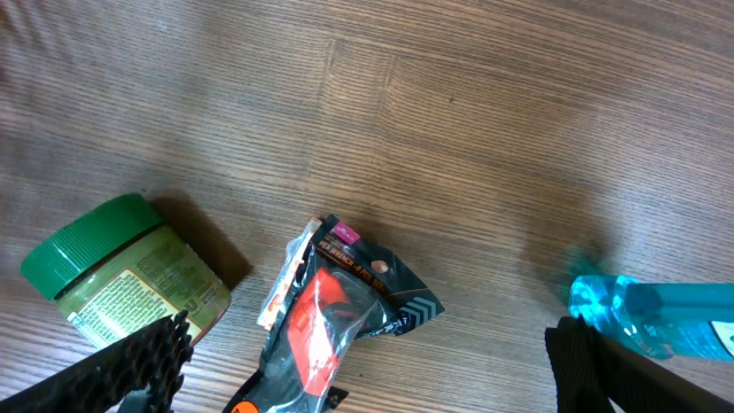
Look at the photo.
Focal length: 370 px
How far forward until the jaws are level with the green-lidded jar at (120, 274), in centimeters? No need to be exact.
7
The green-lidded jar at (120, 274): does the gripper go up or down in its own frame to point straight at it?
down
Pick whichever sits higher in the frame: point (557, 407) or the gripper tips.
The gripper tips
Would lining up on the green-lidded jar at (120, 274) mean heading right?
No
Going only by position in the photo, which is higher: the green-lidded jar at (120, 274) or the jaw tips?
The green-lidded jar at (120, 274)
